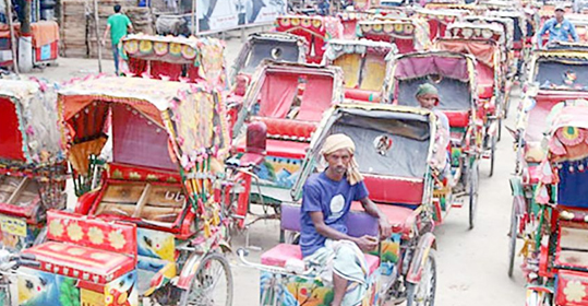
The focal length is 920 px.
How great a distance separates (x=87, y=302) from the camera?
6004 mm

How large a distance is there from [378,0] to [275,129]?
3329cm

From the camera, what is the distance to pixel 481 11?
26.4 meters

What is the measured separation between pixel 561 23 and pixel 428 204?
1205cm

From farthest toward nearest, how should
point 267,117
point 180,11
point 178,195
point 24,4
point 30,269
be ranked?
point 180,11, point 24,4, point 267,117, point 178,195, point 30,269

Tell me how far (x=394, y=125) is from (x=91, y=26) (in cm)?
1831

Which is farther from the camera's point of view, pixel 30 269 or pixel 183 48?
pixel 183 48

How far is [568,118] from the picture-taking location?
19.4 feet

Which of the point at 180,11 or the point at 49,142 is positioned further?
the point at 180,11

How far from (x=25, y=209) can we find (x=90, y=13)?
18.3 m

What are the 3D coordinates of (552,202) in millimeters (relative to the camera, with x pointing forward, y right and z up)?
(6322, 1759, -338)

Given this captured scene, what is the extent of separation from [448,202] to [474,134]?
1431 millimetres

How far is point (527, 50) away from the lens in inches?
933

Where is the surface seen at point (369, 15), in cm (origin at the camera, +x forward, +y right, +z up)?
(2371, 192, 350)

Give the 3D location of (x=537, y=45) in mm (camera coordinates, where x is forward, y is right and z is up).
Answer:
(18741, 4891, 2160)

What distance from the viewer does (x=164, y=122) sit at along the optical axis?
256 inches

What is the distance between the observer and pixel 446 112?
1131 centimetres

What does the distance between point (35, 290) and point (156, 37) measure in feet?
24.5

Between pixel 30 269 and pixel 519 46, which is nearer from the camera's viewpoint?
pixel 30 269

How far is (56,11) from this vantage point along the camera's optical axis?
2588 cm

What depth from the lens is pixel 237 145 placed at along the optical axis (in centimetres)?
990

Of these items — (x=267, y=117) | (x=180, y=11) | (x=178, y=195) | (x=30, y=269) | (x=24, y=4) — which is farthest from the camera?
(x=180, y=11)

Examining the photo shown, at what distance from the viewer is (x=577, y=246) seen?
6.16m
